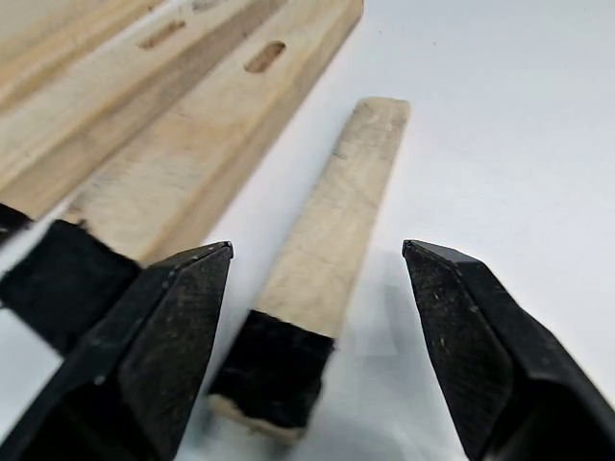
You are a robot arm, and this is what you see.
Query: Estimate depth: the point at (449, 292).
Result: About 0.070 m
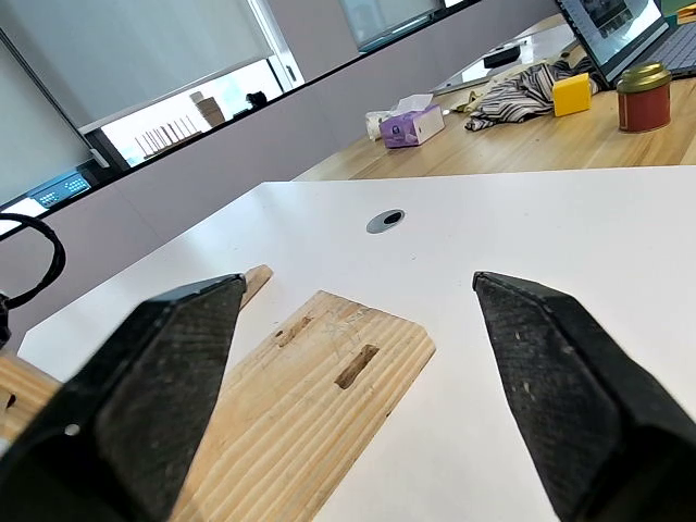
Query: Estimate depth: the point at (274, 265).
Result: About 0.479 m
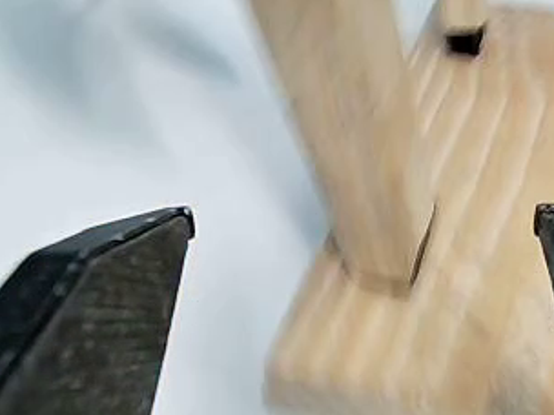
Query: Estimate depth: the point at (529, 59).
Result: About 0.242 m
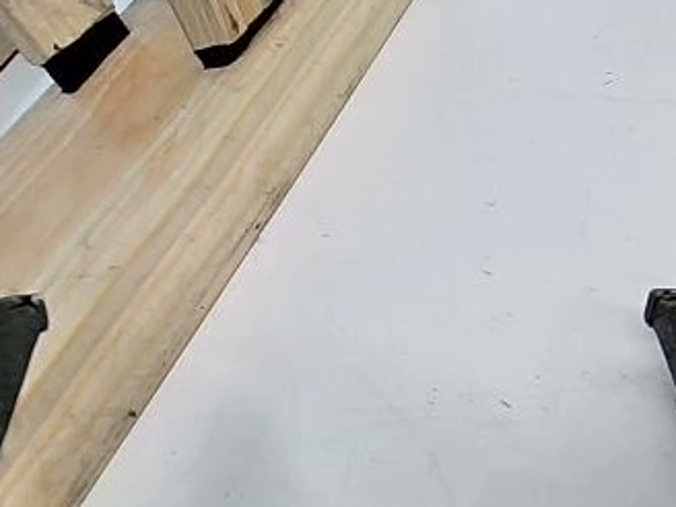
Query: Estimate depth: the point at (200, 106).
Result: About 0.194 m
